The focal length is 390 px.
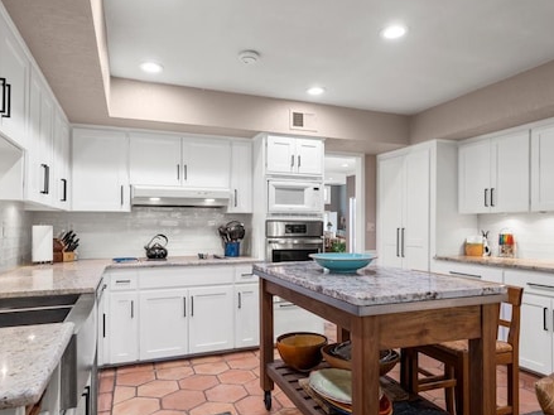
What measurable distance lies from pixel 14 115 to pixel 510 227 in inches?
174

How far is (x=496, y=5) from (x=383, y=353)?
2172 millimetres

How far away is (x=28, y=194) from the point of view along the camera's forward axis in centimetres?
222

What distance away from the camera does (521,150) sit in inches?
144

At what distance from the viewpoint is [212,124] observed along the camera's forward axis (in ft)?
12.2

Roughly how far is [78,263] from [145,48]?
6.42ft

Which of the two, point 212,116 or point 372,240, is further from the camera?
point 372,240

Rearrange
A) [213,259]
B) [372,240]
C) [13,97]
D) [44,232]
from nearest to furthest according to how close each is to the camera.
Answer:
[13,97] → [44,232] → [213,259] → [372,240]

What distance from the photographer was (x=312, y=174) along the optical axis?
413 centimetres

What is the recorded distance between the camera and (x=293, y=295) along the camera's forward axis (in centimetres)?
208

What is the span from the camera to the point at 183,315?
11.5 ft

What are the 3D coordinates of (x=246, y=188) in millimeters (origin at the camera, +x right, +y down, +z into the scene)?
(-329, -199, 4184)

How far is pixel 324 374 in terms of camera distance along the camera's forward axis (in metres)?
2.02

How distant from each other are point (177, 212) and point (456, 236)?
122 inches

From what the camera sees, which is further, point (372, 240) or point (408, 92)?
point (372, 240)

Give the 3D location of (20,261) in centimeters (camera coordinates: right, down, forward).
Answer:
(-212, 45, 317)

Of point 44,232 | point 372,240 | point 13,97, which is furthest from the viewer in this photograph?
point 372,240

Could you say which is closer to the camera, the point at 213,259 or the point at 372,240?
the point at 213,259

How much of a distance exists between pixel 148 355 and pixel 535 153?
3.94 m

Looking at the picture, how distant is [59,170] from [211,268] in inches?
60.1

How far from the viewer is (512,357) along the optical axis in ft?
6.16

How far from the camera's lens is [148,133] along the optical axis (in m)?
3.86

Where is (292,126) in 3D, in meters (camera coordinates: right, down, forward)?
(0.15, -0.83, 4.03)
